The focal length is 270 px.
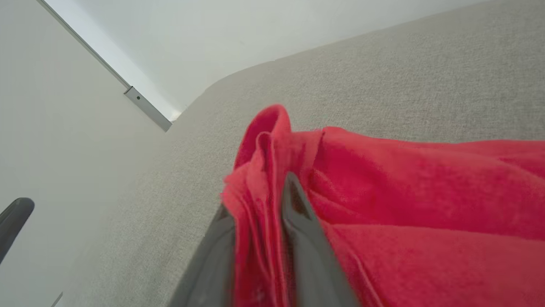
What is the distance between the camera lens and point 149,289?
0.771 feet

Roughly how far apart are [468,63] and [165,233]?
0.994 feet

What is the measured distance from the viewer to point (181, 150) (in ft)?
1.359

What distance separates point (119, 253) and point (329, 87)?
308mm

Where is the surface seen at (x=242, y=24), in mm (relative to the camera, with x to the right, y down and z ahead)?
(-67, -287, 628)

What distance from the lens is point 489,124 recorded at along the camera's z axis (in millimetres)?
148

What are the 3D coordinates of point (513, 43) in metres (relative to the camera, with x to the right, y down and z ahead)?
(0.167, -0.077, 0.185)

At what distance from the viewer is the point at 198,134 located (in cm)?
41.8

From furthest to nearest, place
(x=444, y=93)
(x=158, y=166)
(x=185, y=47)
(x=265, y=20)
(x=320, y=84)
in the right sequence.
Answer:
(x=185, y=47) > (x=265, y=20) > (x=158, y=166) > (x=320, y=84) > (x=444, y=93)

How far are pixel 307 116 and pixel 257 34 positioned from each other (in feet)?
1.426

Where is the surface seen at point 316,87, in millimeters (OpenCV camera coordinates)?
(48, -71, 296)

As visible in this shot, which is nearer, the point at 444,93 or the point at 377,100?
the point at 444,93

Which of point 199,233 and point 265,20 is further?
point 265,20

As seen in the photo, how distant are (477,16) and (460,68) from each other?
8.3 centimetres

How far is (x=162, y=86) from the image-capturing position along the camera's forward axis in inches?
37.94

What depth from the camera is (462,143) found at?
149 mm

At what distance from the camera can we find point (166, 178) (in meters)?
0.373

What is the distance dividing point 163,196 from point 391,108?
27.8 cm

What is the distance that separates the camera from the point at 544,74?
0.151 metres

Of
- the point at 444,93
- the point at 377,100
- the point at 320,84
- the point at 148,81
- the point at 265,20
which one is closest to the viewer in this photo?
the point at 444,93

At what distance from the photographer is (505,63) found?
0.175 metres

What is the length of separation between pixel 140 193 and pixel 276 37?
428 mm

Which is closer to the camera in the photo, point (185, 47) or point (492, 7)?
point (492, 7)
